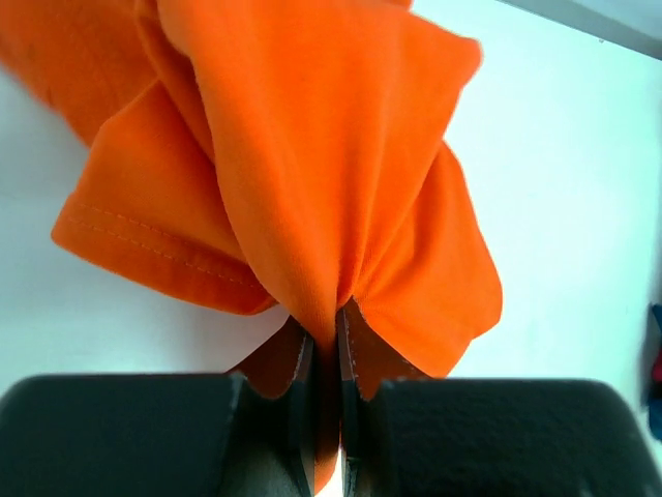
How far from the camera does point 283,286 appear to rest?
100 millimetres

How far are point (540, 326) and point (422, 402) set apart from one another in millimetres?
386

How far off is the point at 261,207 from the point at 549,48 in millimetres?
338

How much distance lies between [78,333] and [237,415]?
0.519 feet

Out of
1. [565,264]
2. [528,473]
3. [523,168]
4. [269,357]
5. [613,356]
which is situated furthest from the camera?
[613,356]

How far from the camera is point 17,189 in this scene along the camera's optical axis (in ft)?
0.479

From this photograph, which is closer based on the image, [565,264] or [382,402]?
[382,402]

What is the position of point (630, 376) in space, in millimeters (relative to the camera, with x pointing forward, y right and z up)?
(516, 382, -156)

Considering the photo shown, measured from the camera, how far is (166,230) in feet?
0.409

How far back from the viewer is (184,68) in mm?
110

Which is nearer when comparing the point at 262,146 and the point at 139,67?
the point at 262,146

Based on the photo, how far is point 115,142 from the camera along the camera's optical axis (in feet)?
0.371

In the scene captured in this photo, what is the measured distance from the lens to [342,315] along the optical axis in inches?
4.65

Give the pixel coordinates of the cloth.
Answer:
(310, 155)

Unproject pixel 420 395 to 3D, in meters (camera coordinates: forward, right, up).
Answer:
(0.033, 0.007, -0.011)

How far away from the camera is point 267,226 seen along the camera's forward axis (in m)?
0.098

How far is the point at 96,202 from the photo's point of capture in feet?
0.390

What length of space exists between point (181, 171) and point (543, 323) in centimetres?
36.0
